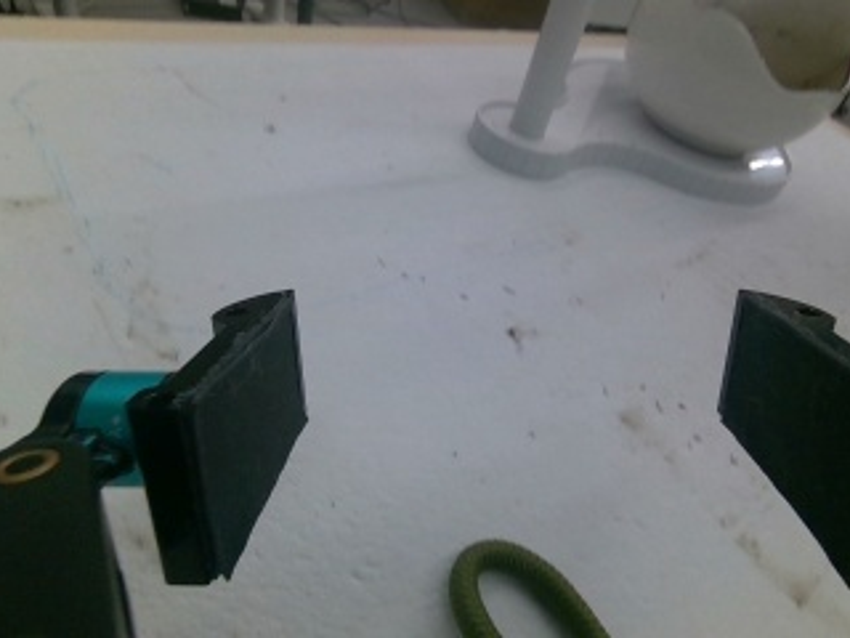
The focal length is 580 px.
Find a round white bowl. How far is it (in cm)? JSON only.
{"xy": [713, 99], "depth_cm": 32.3}
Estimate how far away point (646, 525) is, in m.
0.171
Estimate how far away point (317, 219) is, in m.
0.232
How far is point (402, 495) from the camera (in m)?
0.157
